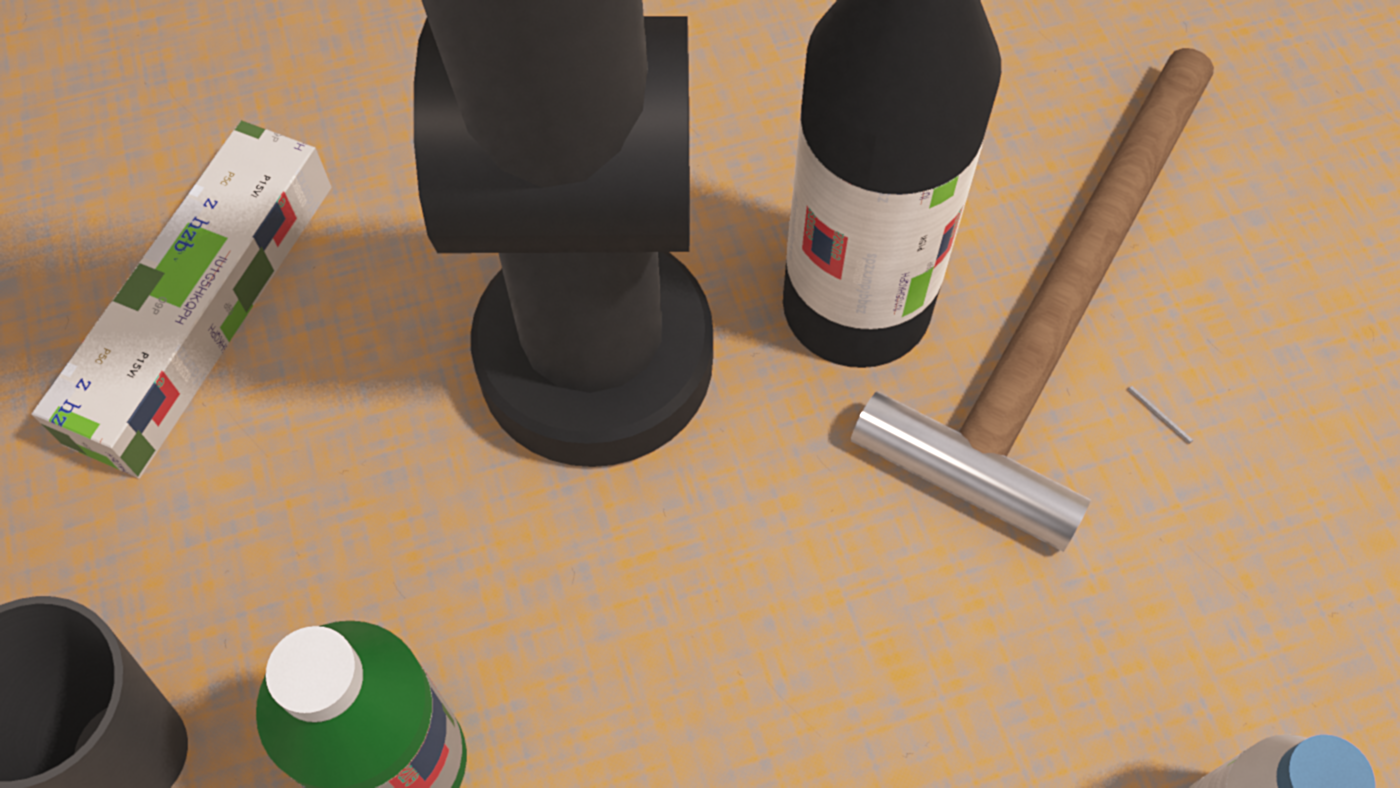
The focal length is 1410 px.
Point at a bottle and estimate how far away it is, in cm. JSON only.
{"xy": [356, 712], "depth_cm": 49.6}
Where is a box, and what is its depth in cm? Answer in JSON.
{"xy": [185, 300], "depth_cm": 67.5}
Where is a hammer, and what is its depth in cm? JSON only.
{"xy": [1042, 337], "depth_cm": 67.7}
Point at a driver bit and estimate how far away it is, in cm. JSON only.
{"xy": [1160, 414], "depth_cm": 68.4}
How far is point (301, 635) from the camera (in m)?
0.487
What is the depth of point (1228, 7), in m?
0.800
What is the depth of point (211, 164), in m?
0.710
